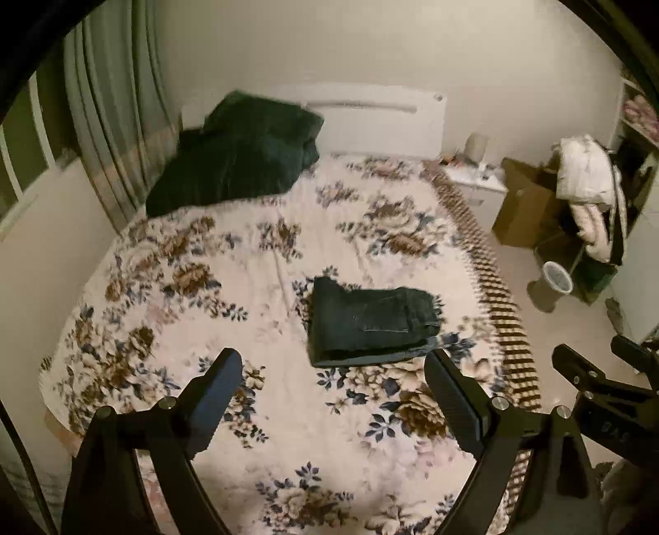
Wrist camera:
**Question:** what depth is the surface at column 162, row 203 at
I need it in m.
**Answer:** The camera is 0.988 m from the surface at column 162, row 203.

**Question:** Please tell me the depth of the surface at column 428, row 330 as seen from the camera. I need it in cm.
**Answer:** 52.8 cm or so.

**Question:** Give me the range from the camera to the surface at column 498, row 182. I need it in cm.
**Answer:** Approximately 134.9 cm.

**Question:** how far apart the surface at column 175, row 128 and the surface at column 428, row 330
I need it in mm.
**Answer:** Looks like 1966 mm.

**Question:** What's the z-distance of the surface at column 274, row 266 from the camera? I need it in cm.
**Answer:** Its depth is about 77.7 cm.

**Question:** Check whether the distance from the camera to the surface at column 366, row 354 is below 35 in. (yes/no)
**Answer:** Yes

